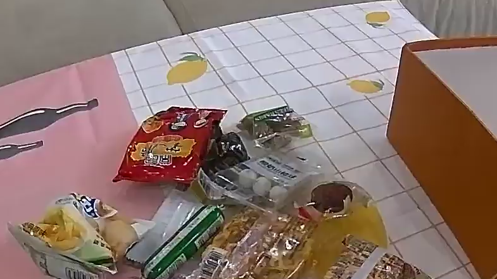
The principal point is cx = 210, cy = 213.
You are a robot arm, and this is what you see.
1. In cm, what is the displacement from the camera's optical center to the small snack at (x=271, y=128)? Use the axes x right, y up, z backward.
(6.1, 7.5, -46.3)
